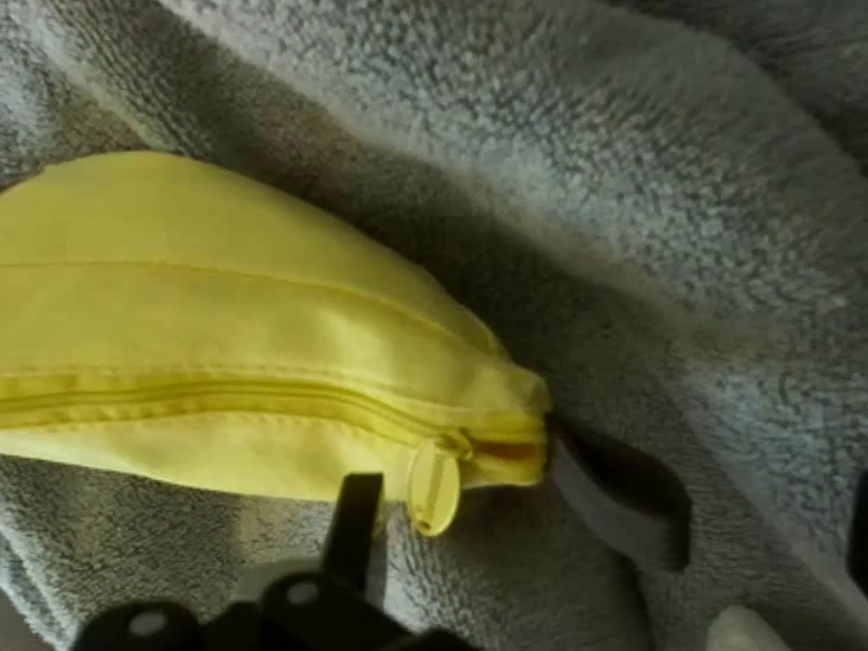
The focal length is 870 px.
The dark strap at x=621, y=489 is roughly 0.7 inches across.
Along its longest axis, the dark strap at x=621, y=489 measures 1.2 inches.
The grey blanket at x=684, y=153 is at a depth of 6.0 inches.
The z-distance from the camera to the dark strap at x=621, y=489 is 6.2 inches.
